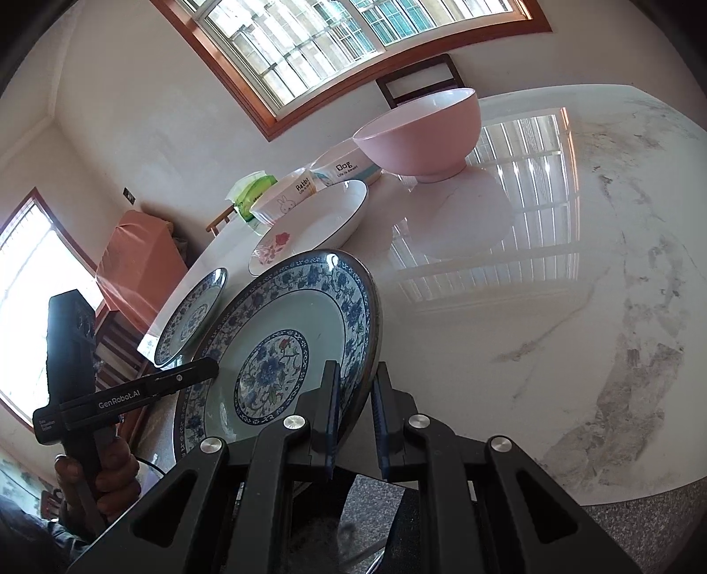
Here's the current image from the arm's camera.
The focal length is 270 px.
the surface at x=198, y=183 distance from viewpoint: 164cm
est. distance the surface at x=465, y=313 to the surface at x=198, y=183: 210cm
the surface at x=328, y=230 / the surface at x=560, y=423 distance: 30cm
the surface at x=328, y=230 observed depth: 33cm
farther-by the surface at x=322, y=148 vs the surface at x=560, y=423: 116cm
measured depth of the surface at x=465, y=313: 15cm
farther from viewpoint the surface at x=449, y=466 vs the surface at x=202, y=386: the surface at x=202, y=386
